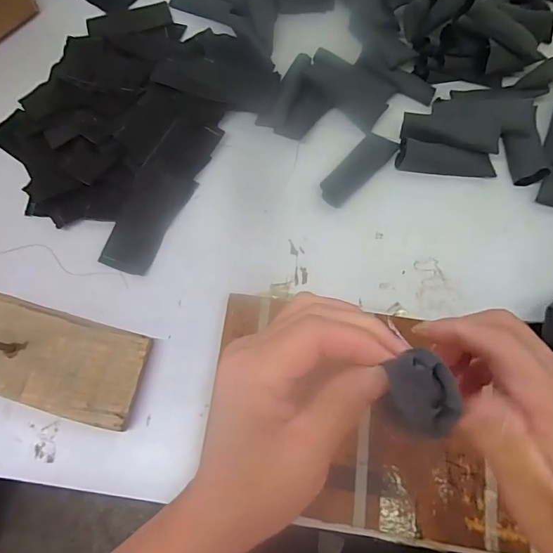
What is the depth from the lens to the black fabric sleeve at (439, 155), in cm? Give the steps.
Edges: (396, 156), (494, 170)
True size parallel to the image plane ≈ 11.0 cm
Apparent size = √((494 − 396)² + (170 − 156)²) = 99 px
Focal length ≈ 420 px
Depth = focal length × true size / apparent size = 420 × 11.0 / 99 = 46.7 cm
